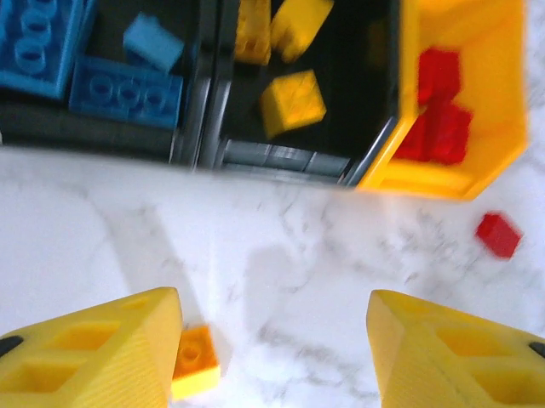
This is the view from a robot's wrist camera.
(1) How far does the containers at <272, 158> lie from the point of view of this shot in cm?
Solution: 22.3 centimetres
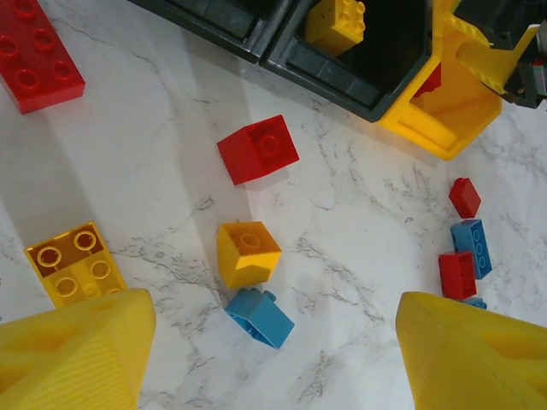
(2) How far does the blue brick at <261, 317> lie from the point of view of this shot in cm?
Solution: 20.3 centimetres
